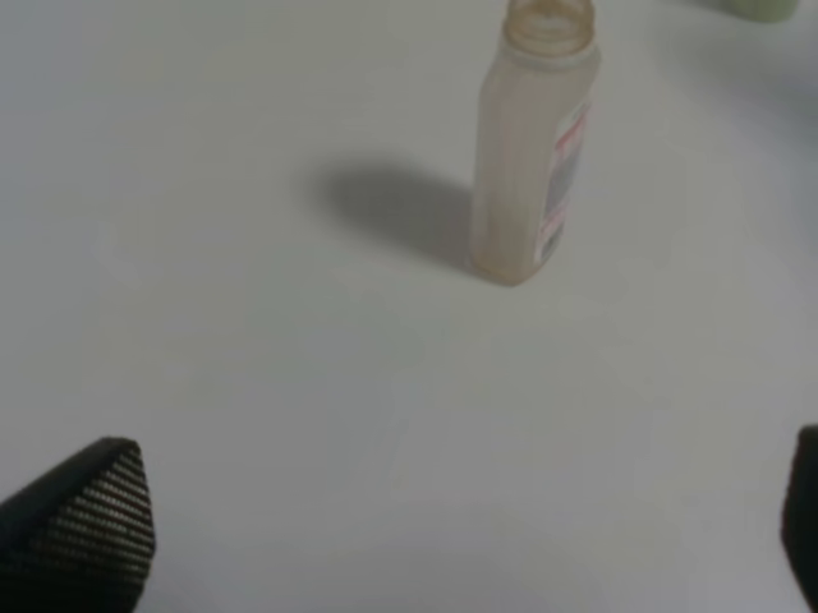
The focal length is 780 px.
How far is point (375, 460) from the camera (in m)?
0.33
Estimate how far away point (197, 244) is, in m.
0.41
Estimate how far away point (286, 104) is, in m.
0.48
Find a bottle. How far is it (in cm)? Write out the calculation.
Position in the image: (531, 153)
Edge pixels: (477, 127), (580, 149)
Span in the image = √((580 − 477)² + (149 − 127)²) = 105 px
True span ≈ 4.7 cm
Depth = focal length × true span / span in the image = 780 × 4.7 / 105 = 34.9 cm
